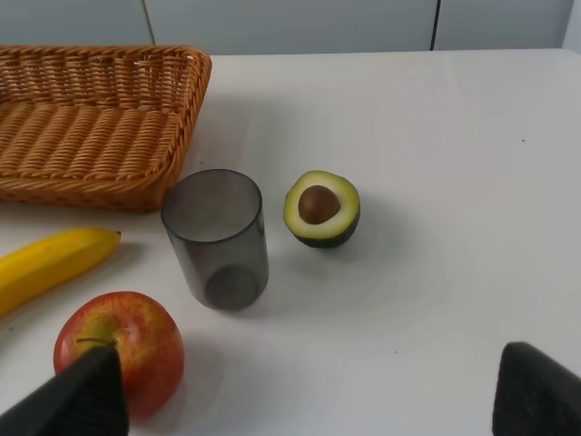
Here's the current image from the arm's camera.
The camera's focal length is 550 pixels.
- distance camera to the basket at column 135, row 193: 47.1 cm
- the banana range from camera: 43.4 cm
